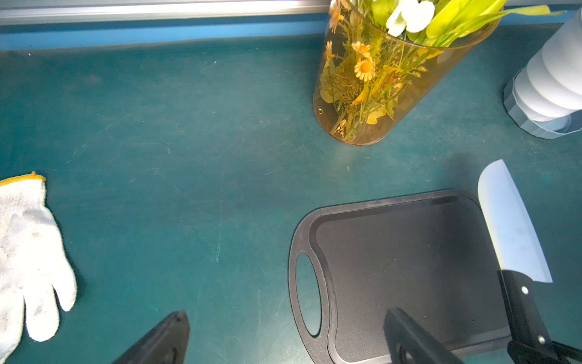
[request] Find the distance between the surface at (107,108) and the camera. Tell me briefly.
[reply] Somewhere near 0.313 metres.
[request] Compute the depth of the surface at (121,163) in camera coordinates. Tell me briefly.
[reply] Approximately 0.292 metres.
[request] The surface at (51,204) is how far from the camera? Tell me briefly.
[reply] Its depth is about 0.272 metres.
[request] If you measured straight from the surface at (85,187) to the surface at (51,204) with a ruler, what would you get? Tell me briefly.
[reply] The distance is about 0.044 metres.
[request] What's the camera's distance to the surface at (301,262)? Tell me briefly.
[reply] It's about 0.273 metres away.
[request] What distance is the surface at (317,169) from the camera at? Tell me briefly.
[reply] Approximately 0.308 metres.
